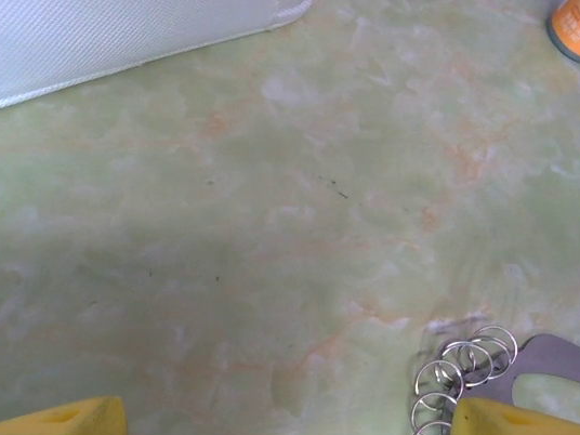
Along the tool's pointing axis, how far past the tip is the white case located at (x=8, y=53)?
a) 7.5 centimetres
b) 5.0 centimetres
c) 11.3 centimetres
c

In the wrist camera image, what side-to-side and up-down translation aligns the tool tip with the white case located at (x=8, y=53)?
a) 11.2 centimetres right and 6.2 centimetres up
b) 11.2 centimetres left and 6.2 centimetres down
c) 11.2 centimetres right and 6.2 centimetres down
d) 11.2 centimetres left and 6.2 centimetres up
d

